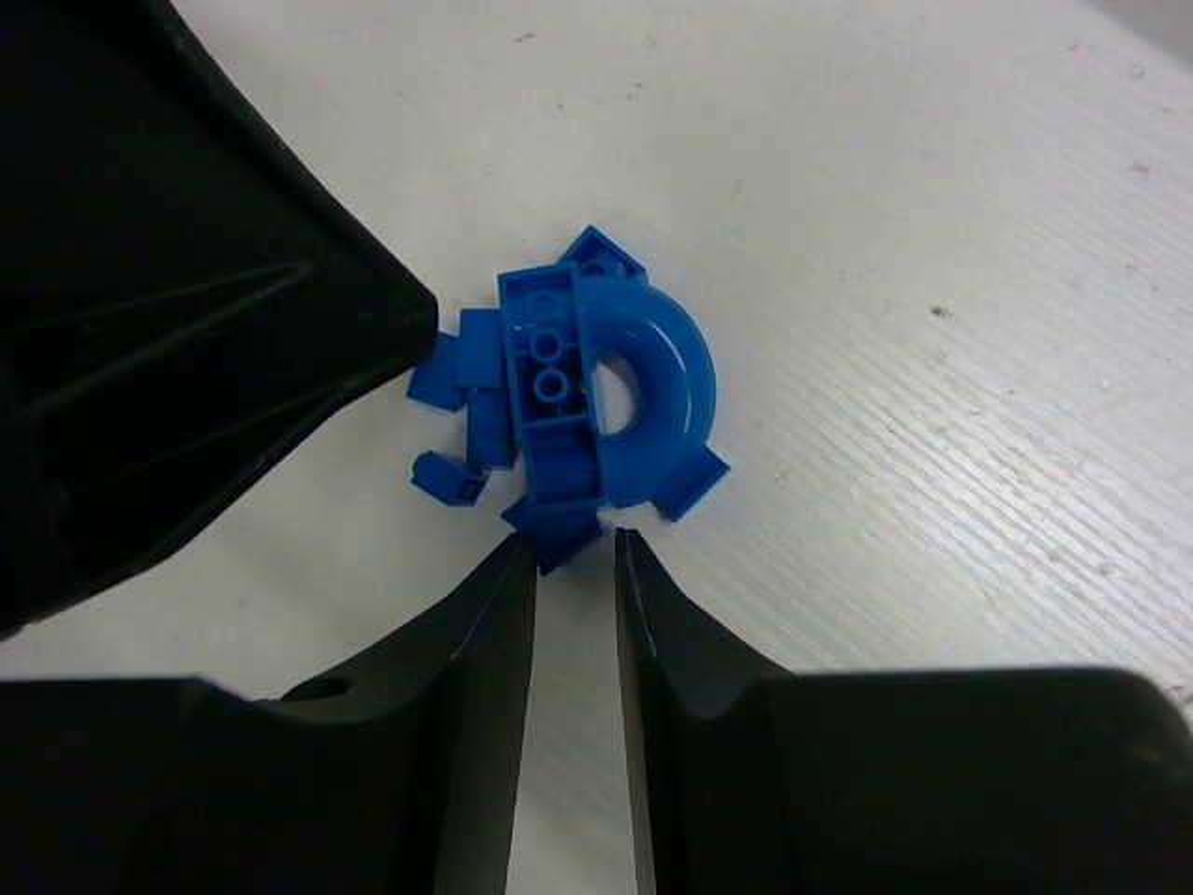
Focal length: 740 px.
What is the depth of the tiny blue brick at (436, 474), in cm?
15.6
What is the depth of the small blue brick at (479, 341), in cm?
15.2
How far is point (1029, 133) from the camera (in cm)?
15.0
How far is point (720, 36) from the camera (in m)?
0.161
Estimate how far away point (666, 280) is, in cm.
15.9
